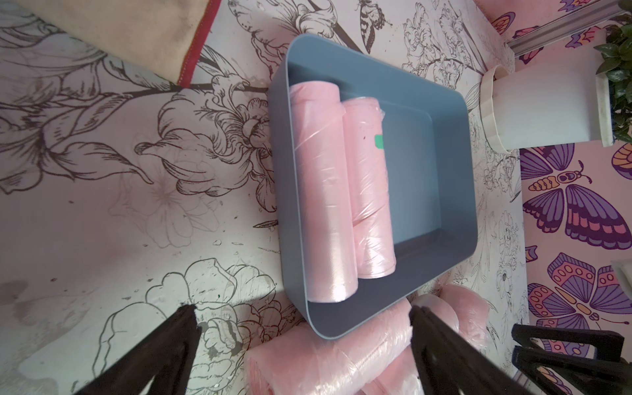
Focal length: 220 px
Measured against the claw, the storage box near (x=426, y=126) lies right.
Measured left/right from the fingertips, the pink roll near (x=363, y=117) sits 4.1cm to the right.
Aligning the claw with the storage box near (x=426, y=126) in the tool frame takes 16.1cm to the right and 2.9cm up.
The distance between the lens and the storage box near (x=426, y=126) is 29.7cm.
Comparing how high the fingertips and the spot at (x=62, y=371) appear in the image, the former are higher.
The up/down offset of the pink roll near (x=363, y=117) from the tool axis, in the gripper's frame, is 6.2cm up.
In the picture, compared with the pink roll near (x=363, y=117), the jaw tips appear lower.
